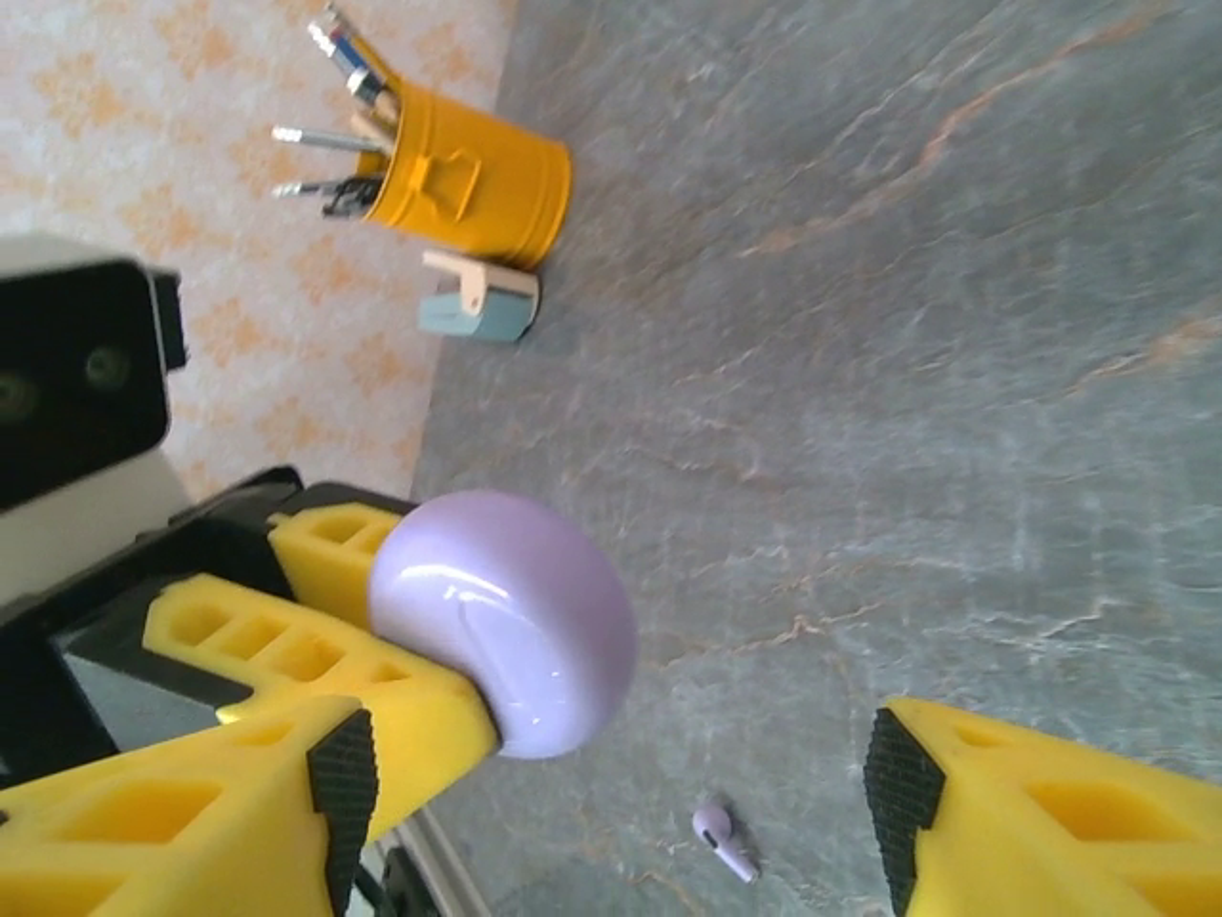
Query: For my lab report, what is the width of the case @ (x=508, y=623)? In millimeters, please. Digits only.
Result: 30
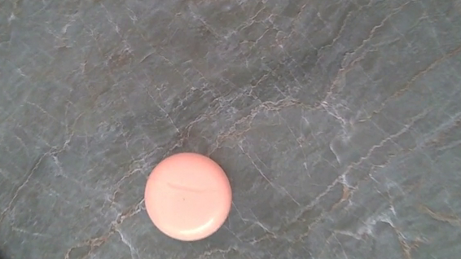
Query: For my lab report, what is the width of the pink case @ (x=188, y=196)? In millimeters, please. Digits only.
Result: 49
